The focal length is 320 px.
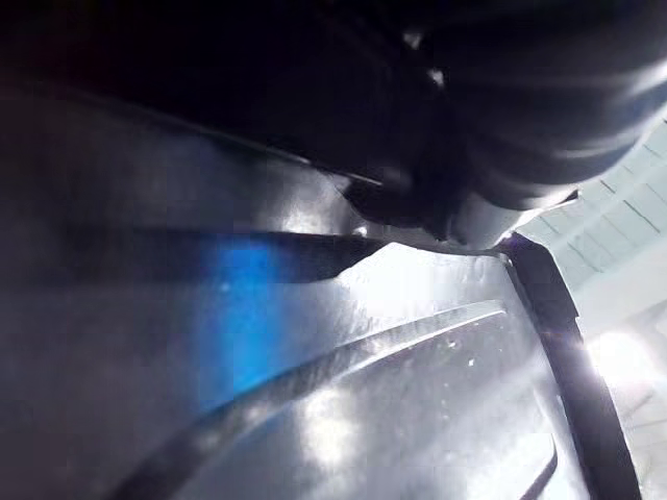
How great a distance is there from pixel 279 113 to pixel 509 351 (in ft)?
0.532

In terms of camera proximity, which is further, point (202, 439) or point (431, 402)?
point (431, 402)

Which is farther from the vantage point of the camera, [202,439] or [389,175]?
[389,175]

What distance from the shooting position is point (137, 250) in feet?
0.195

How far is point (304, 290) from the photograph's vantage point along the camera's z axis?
8.4 centimetres

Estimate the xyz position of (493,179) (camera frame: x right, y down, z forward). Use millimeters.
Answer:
(32, -19, 69)

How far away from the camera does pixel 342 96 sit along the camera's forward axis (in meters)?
0.068

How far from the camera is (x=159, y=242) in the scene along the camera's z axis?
0.062m

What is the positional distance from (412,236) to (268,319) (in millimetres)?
62

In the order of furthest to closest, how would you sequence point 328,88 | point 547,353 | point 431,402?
point 547,353, point 431,402, point 328,88

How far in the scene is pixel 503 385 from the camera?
6.17 inches

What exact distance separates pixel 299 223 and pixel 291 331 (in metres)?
0.028

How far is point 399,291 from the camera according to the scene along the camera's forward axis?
0.361 ft

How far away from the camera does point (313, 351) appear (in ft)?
0.272

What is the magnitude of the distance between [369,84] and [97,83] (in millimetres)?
48

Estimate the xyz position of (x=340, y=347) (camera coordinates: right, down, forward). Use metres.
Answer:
(0.000, 0.021, 0.090)

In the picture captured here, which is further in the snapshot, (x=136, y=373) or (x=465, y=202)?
(x=465, y=202)

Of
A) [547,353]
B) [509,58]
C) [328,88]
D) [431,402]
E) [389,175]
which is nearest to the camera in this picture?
[509,58]

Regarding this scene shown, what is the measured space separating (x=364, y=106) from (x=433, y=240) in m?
0.071

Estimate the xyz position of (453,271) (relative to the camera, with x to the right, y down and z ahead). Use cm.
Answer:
(4.9, 0.0, 14.3)

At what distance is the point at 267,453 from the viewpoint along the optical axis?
67 mm

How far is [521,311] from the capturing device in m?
0.199
